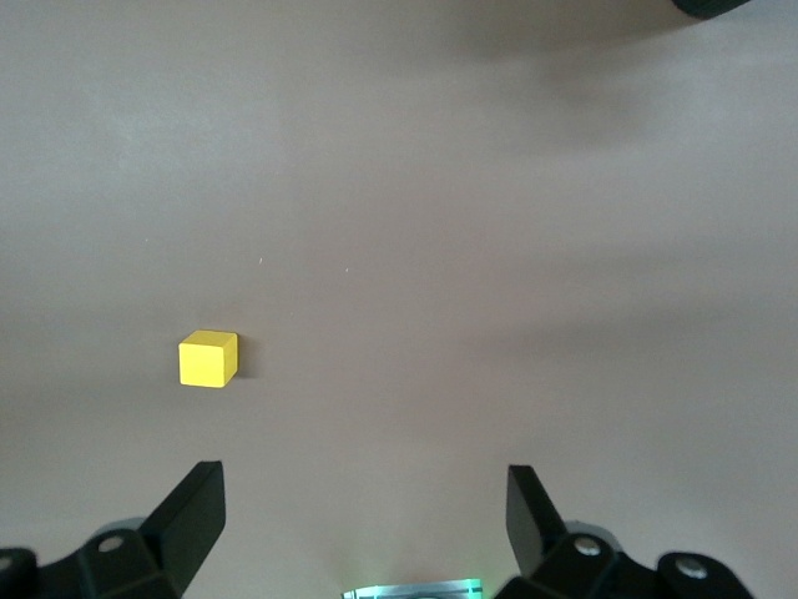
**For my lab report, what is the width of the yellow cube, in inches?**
2.4 in

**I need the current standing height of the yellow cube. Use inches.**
2.0 in

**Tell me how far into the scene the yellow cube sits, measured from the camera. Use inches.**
20.7 in

